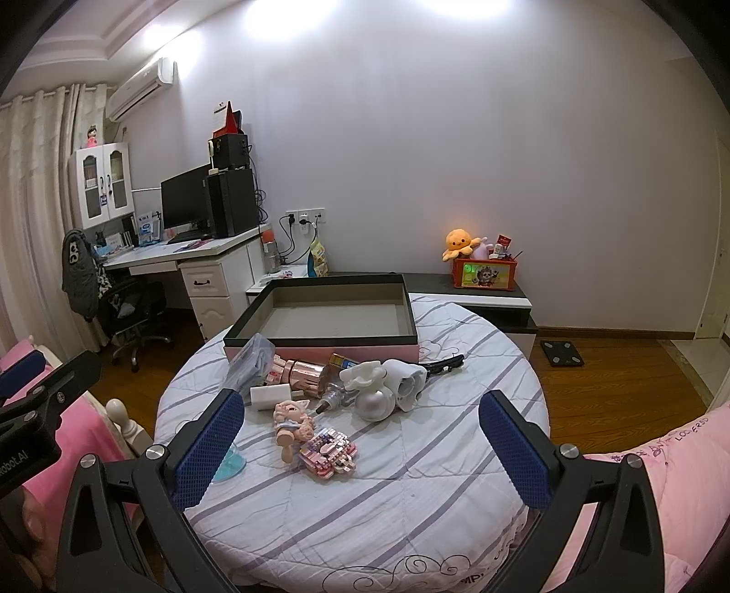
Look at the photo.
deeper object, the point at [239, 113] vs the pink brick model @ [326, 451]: the point at [239, 113]
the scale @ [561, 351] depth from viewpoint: 1.40 m
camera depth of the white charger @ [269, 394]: 0.31 m
